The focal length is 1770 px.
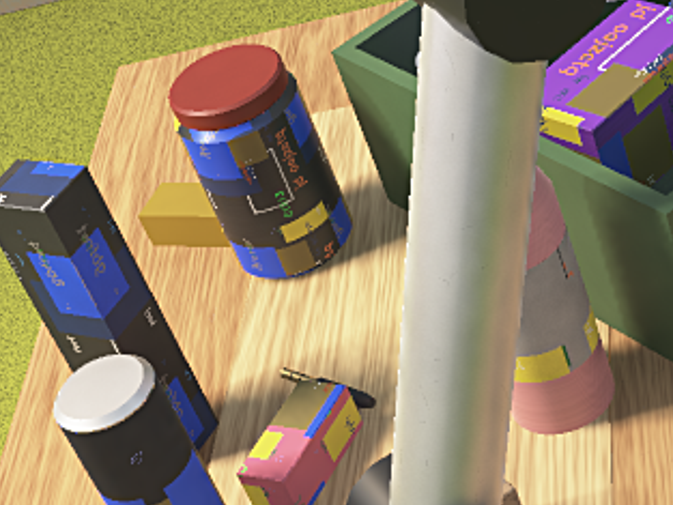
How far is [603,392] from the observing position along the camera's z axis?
94.7 cm

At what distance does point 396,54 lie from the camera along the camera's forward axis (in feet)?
3.652

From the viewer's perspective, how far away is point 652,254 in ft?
2.979

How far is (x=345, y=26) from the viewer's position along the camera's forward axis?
1364mm

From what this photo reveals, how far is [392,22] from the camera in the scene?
110.2 centimetres

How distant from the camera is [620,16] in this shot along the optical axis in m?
1.115

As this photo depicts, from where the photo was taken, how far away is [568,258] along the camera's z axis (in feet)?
2.947

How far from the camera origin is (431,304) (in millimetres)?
606

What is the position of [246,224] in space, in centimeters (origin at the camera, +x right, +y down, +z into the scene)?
(-5.5, -1.7, 110.7)

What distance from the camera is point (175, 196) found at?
1.205 m
